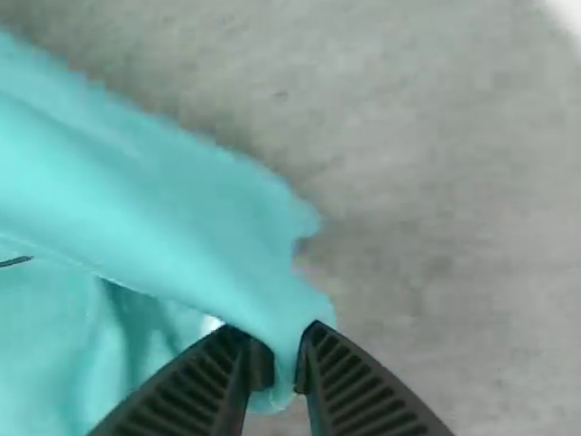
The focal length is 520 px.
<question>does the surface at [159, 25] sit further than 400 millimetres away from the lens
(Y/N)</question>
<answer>N</answer>
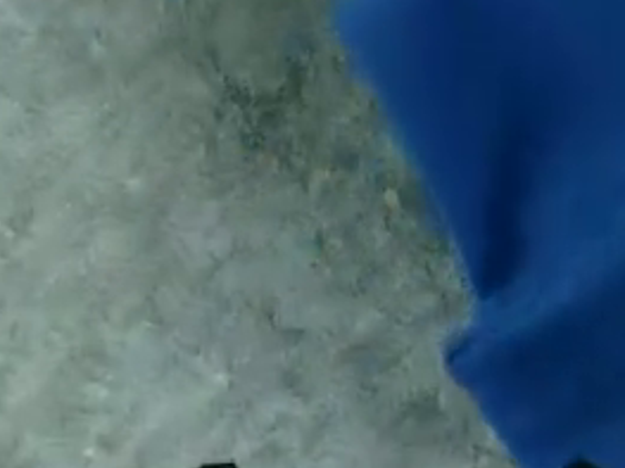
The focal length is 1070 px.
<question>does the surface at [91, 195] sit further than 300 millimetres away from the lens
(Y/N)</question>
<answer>N</answer>
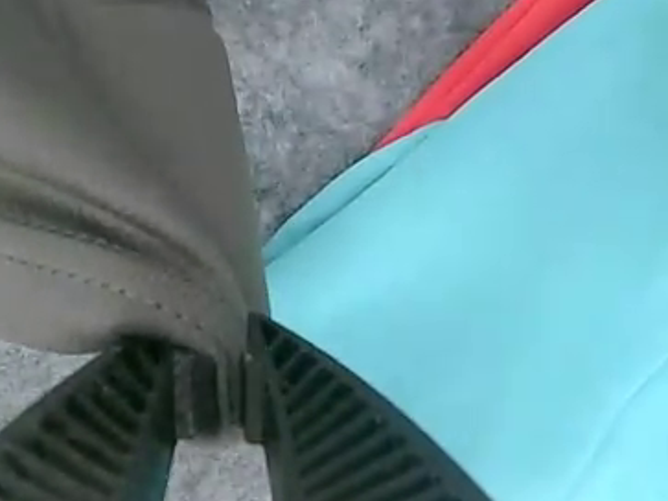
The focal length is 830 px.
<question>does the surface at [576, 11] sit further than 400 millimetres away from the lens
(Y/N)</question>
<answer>N</answer>
